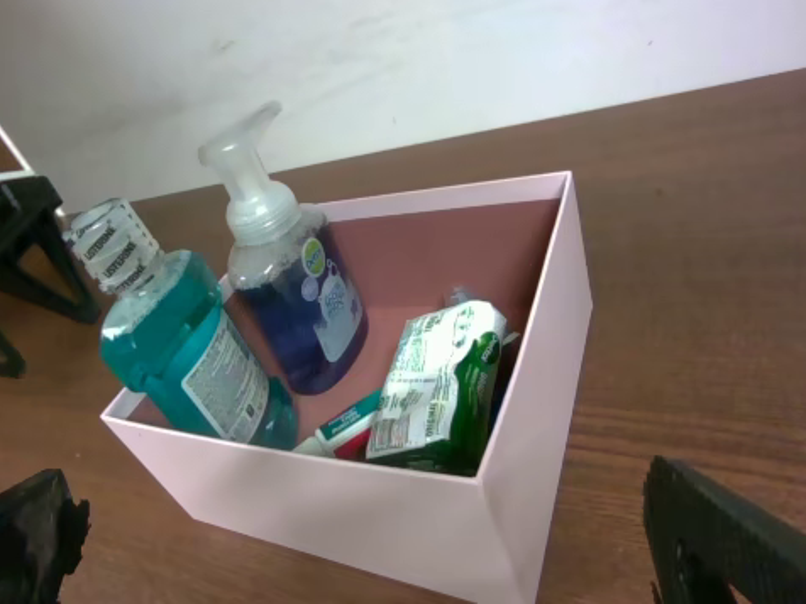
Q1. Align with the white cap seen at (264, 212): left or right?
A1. left

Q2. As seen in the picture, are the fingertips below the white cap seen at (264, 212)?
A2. yes

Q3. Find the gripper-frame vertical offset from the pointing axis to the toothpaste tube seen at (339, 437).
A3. 121 millimetres down

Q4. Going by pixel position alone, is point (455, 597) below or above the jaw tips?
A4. below

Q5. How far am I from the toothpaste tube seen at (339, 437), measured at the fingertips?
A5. 207 millimetres

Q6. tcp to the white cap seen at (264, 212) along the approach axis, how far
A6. 231 millimetres

